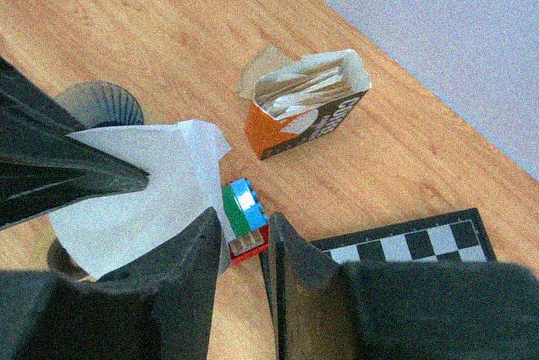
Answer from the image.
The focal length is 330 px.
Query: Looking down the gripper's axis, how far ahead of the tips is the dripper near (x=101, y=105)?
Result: ~187 millimetres
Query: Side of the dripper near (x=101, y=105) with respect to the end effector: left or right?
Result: Left
